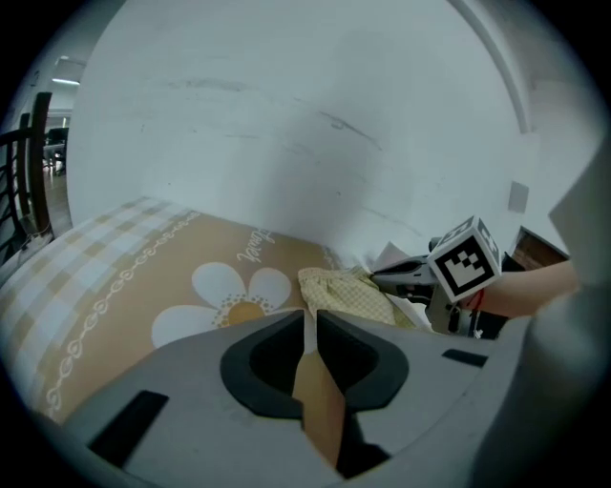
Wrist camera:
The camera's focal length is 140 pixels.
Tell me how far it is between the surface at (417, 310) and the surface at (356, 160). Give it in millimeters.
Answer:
Just about 364 millimeters.
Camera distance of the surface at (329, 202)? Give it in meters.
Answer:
0.327 meters.
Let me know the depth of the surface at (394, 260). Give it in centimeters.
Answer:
Looks like 29.8 centimeters.
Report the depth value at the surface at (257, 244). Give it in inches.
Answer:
Approximately 10.4 inches.
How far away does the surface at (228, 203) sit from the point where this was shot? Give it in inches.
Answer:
Close to 11.4 inches.
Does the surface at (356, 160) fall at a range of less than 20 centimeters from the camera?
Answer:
no
